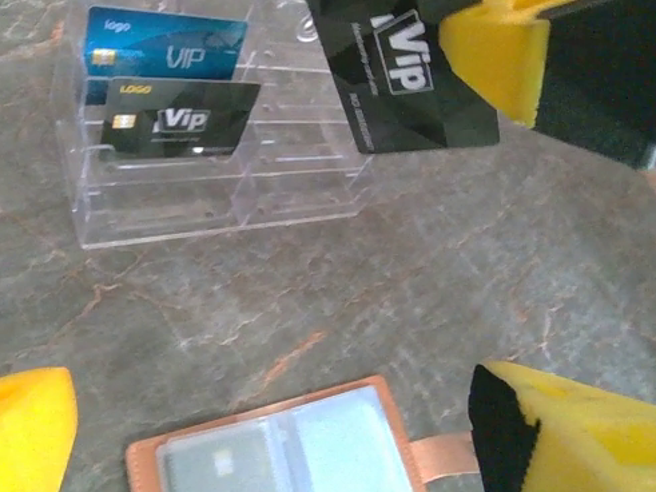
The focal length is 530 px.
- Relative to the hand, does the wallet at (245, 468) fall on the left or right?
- The answer is left.
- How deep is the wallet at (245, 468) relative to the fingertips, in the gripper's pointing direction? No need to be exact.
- 11 centimeters forward.
